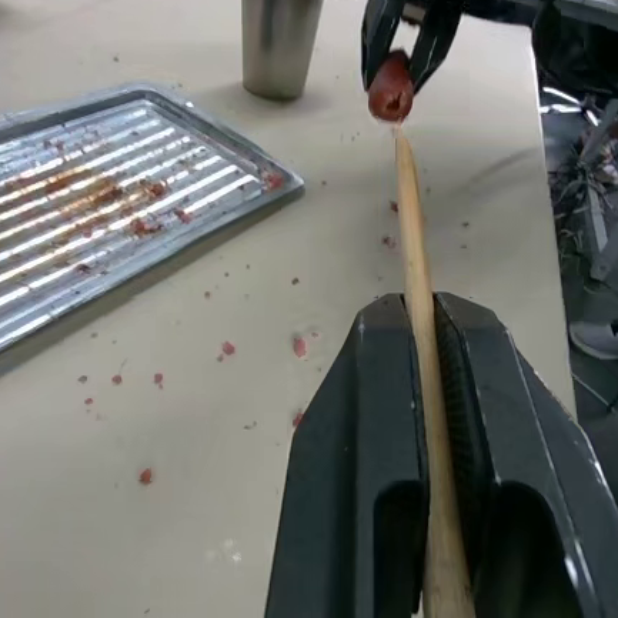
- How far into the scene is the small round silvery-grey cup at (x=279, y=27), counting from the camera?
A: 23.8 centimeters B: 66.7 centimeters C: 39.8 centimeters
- C: 39.8 centimeters
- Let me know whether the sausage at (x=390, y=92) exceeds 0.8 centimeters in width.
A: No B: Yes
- B: Yes
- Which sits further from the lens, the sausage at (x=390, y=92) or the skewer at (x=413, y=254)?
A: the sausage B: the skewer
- A: the sausage
